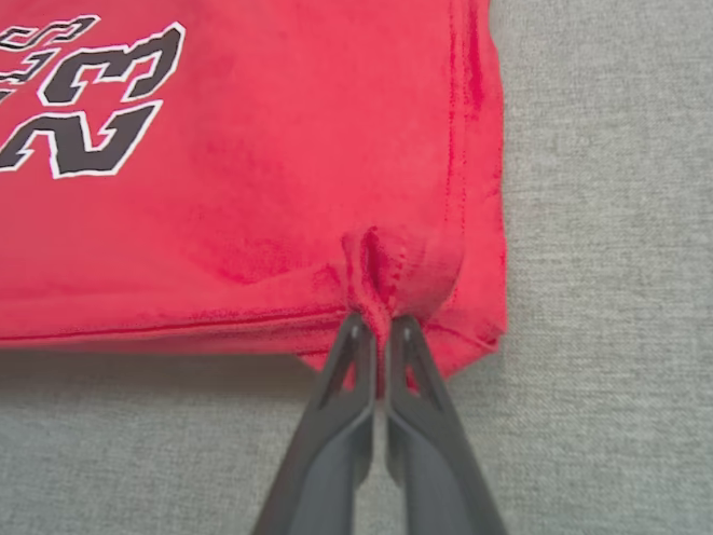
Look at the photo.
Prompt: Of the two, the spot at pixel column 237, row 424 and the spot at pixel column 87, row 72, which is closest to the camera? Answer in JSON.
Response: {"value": "spot at pixel column 237, row 424"}

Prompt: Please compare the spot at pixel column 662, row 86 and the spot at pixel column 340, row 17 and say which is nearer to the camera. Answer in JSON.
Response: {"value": "spot at pixel column 662, row 86"}

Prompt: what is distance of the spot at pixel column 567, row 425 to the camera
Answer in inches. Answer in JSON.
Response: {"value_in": 5.2}

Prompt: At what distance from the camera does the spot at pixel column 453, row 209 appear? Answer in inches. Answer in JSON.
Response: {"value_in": 6.2}

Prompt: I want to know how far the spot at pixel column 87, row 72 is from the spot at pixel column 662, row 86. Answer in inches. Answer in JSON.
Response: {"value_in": 9.6}

